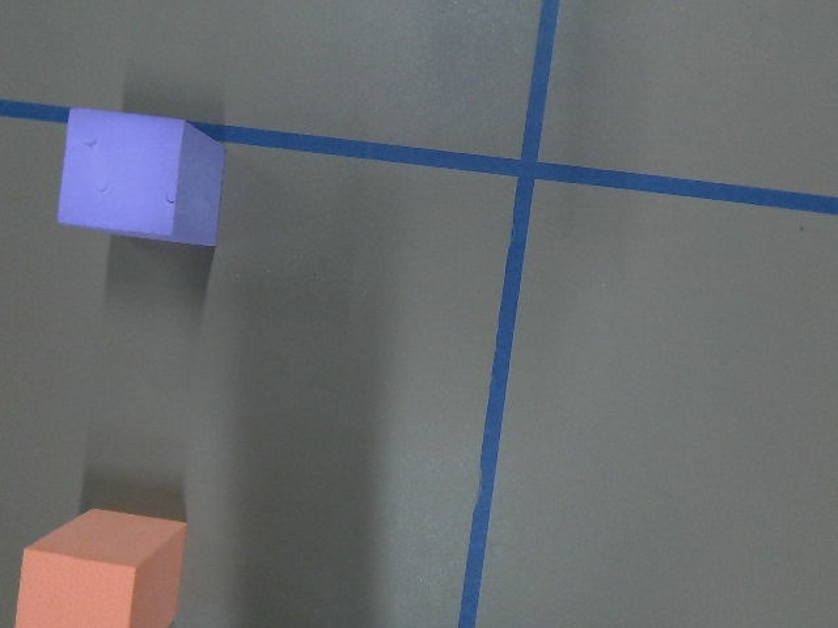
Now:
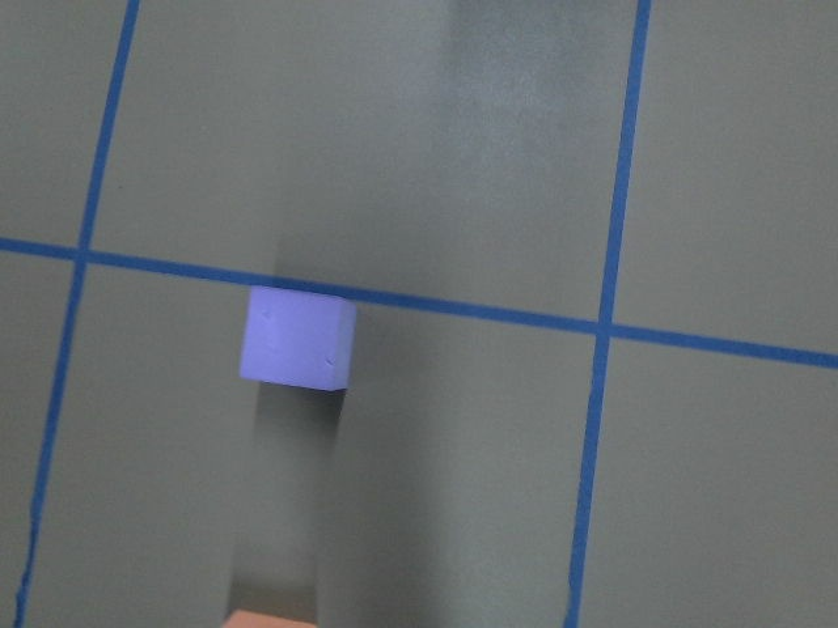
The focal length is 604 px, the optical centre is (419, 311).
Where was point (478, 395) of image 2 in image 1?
[376, 253]
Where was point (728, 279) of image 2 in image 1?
[680, 104]
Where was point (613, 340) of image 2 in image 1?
[538, 183]
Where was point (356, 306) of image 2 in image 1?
[224, 147]
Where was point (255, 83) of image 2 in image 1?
out of view
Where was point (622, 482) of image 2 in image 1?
[548, 351]
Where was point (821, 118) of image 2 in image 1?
out of view
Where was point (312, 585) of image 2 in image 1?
[184, 480]
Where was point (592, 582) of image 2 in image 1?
[512, 468]
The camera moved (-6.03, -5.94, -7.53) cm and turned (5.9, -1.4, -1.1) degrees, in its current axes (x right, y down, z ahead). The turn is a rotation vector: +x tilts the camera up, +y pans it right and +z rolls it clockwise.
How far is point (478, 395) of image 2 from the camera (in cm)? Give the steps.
Match in image 1: (376, 253)
Lens distortion: small
With the camera's turn undone = (376, 253) rotated by (-5.9, 1.4, 1.1) degrees = (392, 315)
Disparity in x = 392 - 478 = -86 px
Pixels from centre = 392 - 419 = -27 px
Depth = (focal length × move right - pixels from centre × move ahead) / disparity = (604 × (-6.03) - (-27) × (-7.53)) / (-86) = (-3642.12 - 203.31) / (-86) = -3845.43 / (-86) = 44.7 cm
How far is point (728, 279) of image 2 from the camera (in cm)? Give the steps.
Match in image 1: (680, 104)
Lens distortion: small
With the camera's turn undone = (680, 104) rotated by (-5.9, 1.4, 1.1) degrees = (693, 175)
Disparity in y = 175 - 279 = -104 px
Pixels from centre = 175 - 311 = -136 px
Depth = (focal length × move down - pixels from centre × move ahead) / disparity = (604 × (-5.94) - (-136) × (-7.53)) / (-104) = (-3587.76 - 1024.08) / (-104) = -4611.84 / (-104) = 44.3 cm
